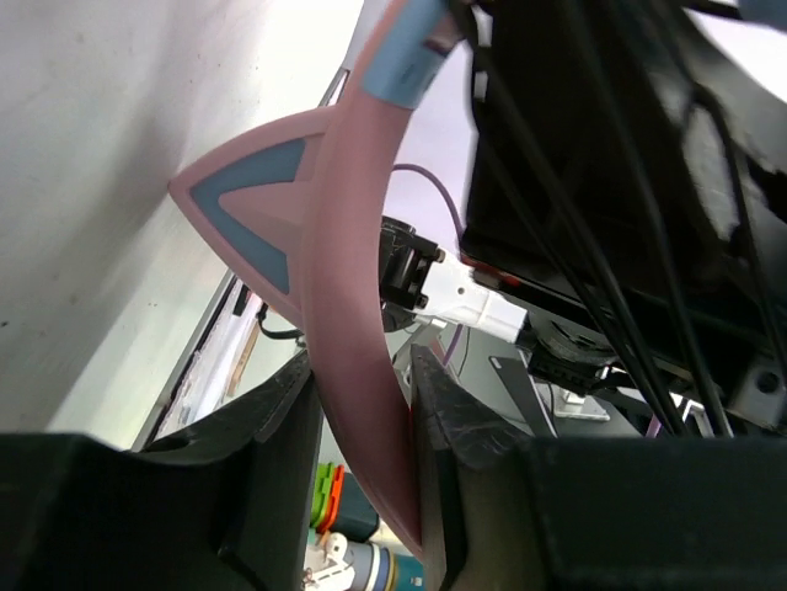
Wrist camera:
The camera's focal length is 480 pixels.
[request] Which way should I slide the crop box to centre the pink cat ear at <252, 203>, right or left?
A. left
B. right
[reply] A
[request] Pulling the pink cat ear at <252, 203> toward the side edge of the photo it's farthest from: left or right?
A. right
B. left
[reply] A
